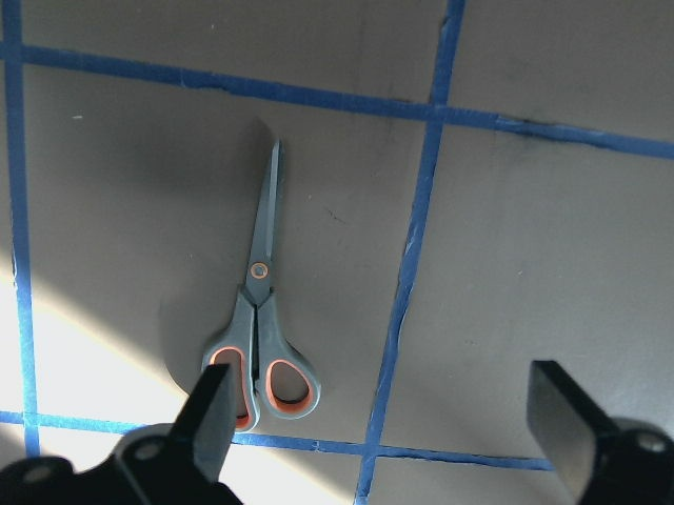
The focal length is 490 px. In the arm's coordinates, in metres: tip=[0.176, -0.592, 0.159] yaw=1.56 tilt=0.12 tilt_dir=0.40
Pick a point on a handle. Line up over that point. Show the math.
Handle: pixel (277, 355)
Where the gripper would land: (357, 235)
Offset right in the image ≈ -0.053 m
Offset up in the image ≈ -0.076 m
Image right, in the arm's axes = (cos(yaw), sin(yaw)) = (cos(1.56), sin(1.56)) = (0.011, 1.000)
Image up, in the arm's axes = (-sin(yaw), cos(yaw)) = (-1.000, 0.011)
Move = offset right * image right + offset up * image up = -0.053 * (0.011, 1.000) + (-0.076) * (-1.000, 0.011) = (0.075, -0.054) m
New position = tip + move = (0.176, -0.592) + (0.075, -0.054) = (0.251, -0.646) m
Length of the move = sqrt(0.075^2 + (-0.054)^2) = 0.092 m
Lined up already (within 0.02 m)? 0.092 >= 0.02, so no
